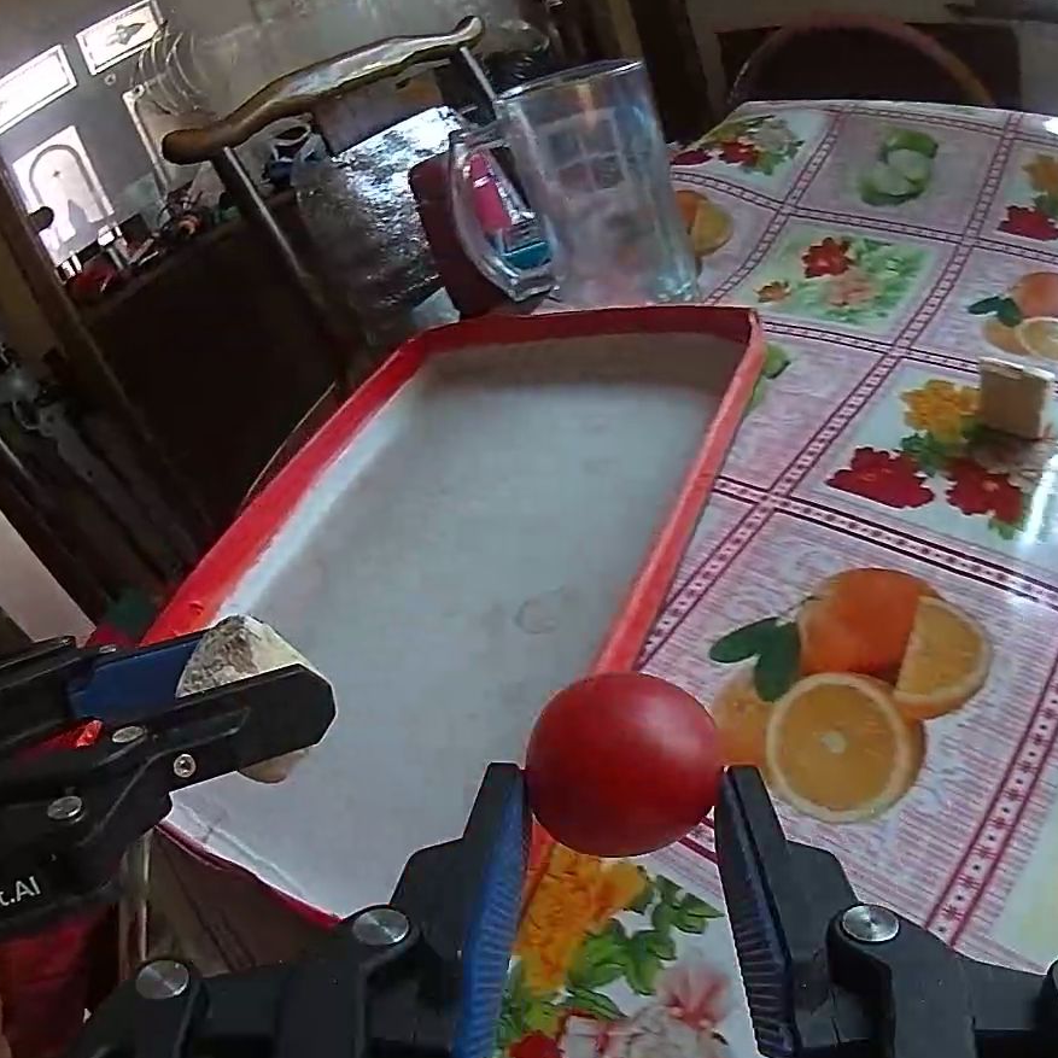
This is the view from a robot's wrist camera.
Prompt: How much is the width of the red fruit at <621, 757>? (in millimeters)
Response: Side to side, the width of the red fruit at <621, 757> is about 31 millimeters.

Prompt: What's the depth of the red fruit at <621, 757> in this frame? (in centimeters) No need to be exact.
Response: The red fruit at <621, 757> has a depth from the camera of 11 centimeters.

